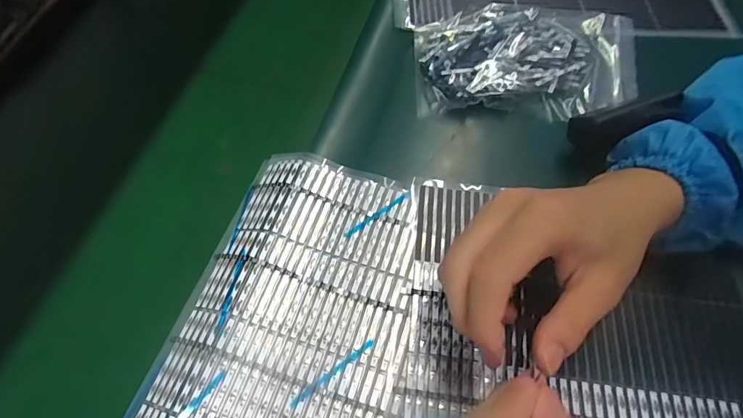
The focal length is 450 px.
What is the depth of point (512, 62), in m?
0.377
